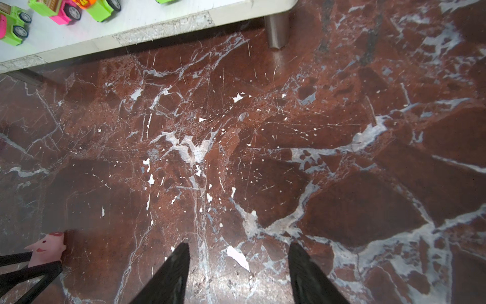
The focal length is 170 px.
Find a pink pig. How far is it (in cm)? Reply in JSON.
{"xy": [48, 249], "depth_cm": 21.7}
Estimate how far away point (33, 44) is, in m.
0.233
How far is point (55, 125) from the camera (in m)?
0.295
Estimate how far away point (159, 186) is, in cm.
20.9
